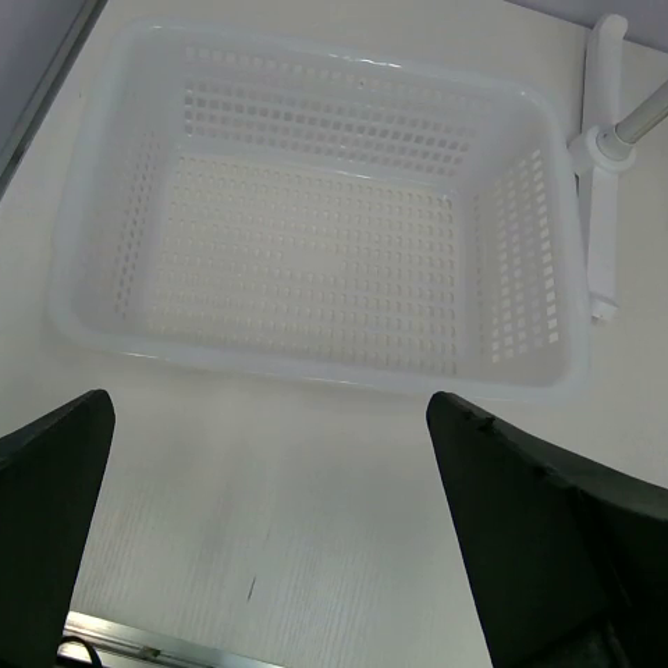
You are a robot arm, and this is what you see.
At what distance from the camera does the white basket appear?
Roughly 18.7 inches.
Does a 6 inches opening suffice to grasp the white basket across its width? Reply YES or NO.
NO
